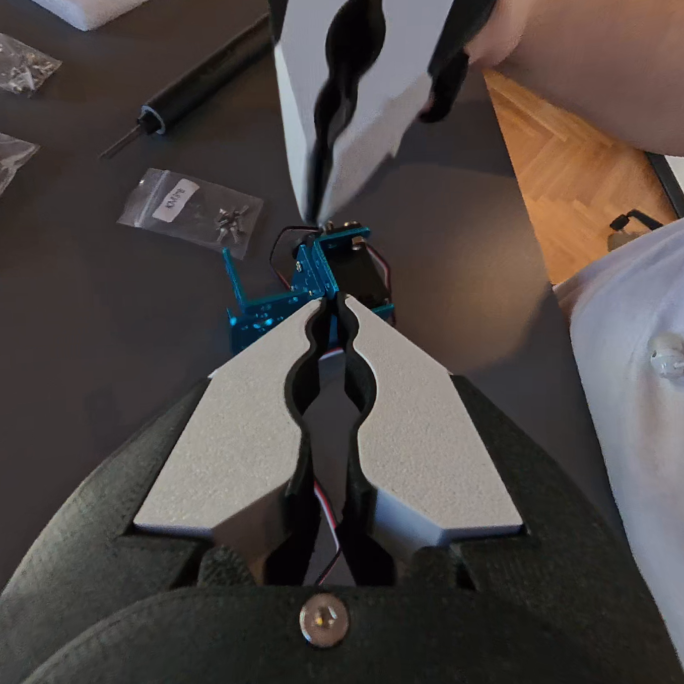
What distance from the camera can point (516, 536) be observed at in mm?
64

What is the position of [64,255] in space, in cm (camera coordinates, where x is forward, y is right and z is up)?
(18.6, -12.9, 4.1)

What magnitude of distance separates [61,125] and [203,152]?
7.2 centimetres

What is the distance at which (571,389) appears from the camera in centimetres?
22.7

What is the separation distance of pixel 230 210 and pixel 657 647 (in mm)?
221

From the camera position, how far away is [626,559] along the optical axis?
6.1 centimetres

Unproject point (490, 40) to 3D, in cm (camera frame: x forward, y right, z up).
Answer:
(21.4, 7.8, 16.0)

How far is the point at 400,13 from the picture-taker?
0.145 metres

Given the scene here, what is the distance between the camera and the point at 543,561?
61mm

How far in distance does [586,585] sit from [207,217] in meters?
0.211

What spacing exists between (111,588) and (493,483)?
0.061 metres

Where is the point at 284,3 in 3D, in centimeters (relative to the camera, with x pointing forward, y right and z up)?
(15.0, -2.2, 12.7)

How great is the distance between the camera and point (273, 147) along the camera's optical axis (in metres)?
0.240

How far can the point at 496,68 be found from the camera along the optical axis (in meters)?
0.260

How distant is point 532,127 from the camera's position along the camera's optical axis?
6.619 ft

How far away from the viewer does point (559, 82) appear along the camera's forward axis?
258mm
